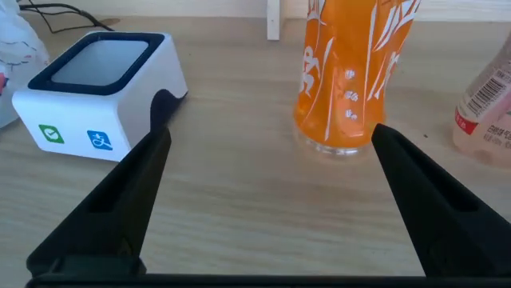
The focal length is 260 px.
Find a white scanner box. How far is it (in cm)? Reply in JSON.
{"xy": [107, 93], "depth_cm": 19.5}
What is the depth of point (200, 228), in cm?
18.8
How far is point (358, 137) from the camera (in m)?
0.209
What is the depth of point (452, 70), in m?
0.318
